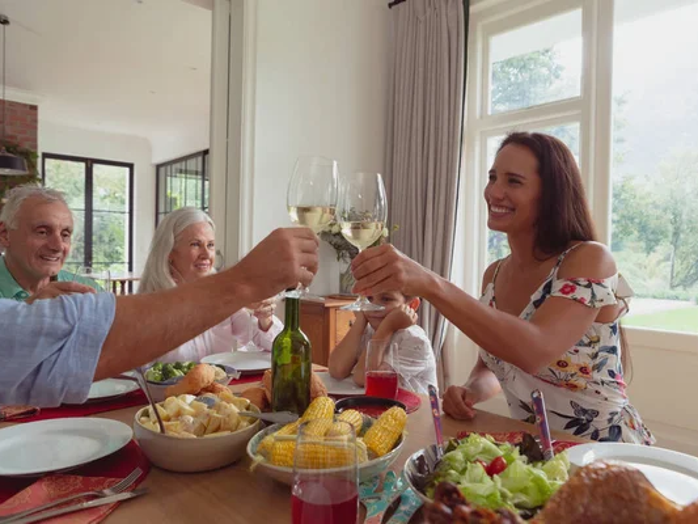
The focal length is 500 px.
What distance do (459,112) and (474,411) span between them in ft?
8.92

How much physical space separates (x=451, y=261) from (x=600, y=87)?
142 centimetres

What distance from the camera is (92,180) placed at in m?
8.76

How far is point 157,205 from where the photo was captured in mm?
9608

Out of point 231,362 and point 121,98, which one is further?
point 121,98

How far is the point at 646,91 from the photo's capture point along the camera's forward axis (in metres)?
2.92

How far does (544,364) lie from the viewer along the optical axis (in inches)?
50.1

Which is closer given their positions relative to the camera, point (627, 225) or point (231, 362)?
point (231, 362)

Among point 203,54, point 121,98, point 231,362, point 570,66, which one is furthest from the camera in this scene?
point 121,98

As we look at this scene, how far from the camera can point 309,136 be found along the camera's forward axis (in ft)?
11.3

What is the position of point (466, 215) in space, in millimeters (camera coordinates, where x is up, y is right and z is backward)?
(356, 902, -3813)

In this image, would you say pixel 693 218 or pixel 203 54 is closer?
pixel 693 218

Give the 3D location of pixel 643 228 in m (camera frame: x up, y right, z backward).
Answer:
(0.19, 1.72, -2.92)

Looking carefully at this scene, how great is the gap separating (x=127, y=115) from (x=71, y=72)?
2013 mm

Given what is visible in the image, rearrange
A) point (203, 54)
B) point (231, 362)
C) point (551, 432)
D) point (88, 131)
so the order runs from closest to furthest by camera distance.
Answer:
point (551, 432), point (231, 362), point (203, 54), point (88, 131)

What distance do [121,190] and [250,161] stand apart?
23.3ft

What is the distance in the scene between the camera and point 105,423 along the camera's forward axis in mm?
991

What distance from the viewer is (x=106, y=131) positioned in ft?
29.3

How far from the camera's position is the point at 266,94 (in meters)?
3.18

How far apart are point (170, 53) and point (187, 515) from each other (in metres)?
5.40

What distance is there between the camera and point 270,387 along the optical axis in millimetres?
1155

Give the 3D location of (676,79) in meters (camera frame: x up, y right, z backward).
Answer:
(1.03, 1.84, -2.81)

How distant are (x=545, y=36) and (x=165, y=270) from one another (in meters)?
2.90
